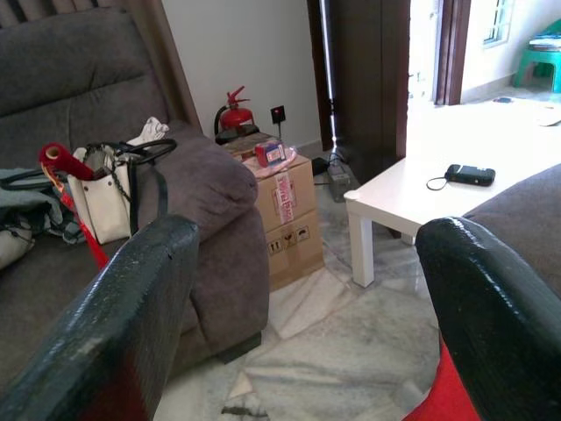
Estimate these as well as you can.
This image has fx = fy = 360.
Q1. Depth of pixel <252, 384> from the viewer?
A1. approx. 94.9 cm

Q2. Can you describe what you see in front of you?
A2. A grey upholstered seat on the left holds a white handbag with dark handles and some cloth items, and beside it is a cardboard box with a red fire extinguisher near the wall. On the right, a small black object with a cord loop rests on a white table. My two dark gripper fingers reach in from the bottom corners, and a dark door stands behind the table.

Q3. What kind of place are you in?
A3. I'm in what looks like a home living room with a marble-patterned floor.

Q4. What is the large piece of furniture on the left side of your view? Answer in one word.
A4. Sofa

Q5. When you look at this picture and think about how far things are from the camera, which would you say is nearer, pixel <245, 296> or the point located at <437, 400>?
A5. the point located at <437, 400>

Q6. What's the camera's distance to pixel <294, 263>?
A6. approx. 120.1 cm

